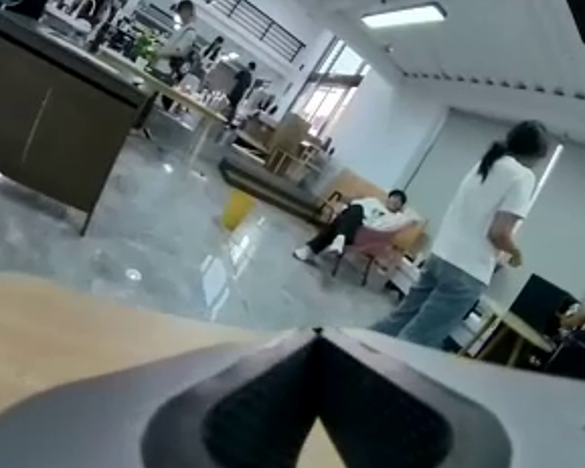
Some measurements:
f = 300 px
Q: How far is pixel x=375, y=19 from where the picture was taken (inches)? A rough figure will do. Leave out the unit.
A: 109
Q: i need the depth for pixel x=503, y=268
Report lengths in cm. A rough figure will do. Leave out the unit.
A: 270
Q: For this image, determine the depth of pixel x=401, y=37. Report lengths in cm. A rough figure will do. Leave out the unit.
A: 331
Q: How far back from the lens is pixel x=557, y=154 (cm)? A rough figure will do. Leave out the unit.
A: 246
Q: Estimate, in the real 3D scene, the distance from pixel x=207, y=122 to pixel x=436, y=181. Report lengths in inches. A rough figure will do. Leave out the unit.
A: 113
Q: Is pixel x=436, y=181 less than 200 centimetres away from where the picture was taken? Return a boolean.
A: False
